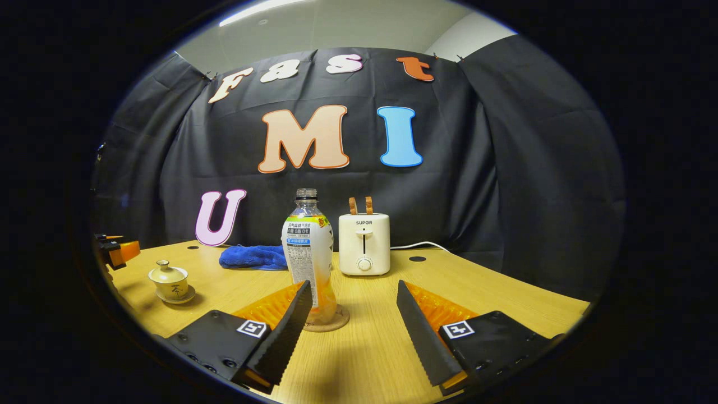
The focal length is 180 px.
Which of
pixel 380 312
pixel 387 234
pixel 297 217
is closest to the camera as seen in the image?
pixel 297 217

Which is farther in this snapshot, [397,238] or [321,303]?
[397,238]

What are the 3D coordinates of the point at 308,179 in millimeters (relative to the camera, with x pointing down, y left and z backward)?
(-120, 201, -693)

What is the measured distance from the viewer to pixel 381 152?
671mm

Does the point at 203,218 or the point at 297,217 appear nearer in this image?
the point at 297,217

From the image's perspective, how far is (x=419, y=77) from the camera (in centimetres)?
67.0

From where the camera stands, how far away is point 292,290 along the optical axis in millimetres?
119

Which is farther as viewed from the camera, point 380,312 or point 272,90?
point 272,90

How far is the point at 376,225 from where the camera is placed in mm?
401

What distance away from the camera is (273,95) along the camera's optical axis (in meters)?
0.718

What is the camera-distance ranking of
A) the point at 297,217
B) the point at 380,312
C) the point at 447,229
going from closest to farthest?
the point at 297,217 → the point at 380,312 → the point at 447,229

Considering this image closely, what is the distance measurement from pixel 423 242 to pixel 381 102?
0.687 metres

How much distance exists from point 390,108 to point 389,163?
0.294m

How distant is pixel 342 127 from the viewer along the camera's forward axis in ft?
2.253

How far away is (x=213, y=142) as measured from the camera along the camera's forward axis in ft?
2.383

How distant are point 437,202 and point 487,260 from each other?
34.4 cm

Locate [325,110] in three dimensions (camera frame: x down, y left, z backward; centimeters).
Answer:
(-48.2, 15.0, -69.4)

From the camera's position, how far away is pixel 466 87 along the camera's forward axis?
591 mm

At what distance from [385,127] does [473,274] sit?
2.169 ft

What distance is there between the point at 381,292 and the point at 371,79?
971mm

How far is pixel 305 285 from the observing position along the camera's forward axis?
130 millimetres

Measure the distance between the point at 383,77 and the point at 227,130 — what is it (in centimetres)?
89.2

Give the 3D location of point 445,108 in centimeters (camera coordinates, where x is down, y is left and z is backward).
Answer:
(-50.5, -38.9, -64.0)
